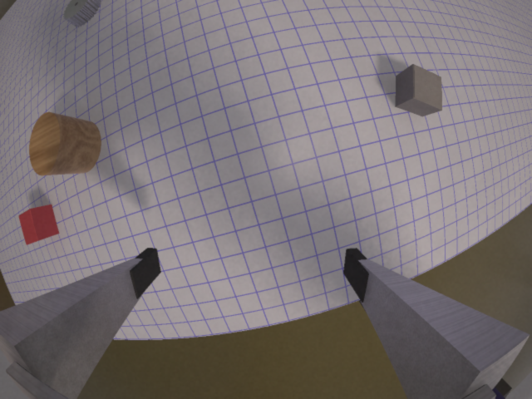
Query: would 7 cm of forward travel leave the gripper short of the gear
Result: No
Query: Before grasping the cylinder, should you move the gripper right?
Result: No
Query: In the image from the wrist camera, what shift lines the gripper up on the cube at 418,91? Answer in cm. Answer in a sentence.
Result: Adjust 12.0 cm to the right and 11.3 cm up.
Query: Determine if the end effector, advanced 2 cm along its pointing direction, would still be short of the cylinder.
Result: No
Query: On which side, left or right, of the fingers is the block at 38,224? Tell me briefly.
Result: Should be left.
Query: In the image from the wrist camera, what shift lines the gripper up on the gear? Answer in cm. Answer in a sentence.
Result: Adjust 19.0 cm to the left and 23.4 cm up.
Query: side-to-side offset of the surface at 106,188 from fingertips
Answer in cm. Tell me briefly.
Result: Best guess: 13.3 cm to the left.
